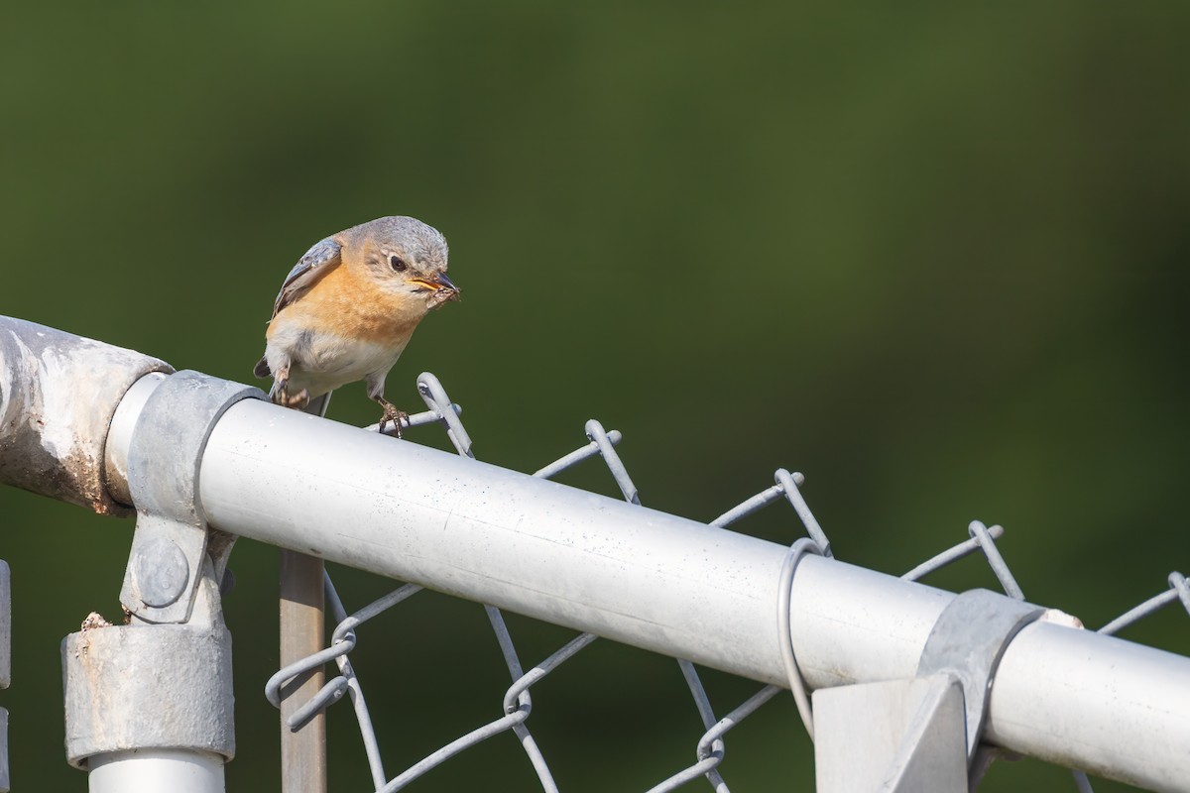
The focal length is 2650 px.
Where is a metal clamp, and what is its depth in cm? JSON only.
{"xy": [173, 495], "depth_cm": 83.7}
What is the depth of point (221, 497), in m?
0.83
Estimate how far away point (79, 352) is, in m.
0.86
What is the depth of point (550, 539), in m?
0.80
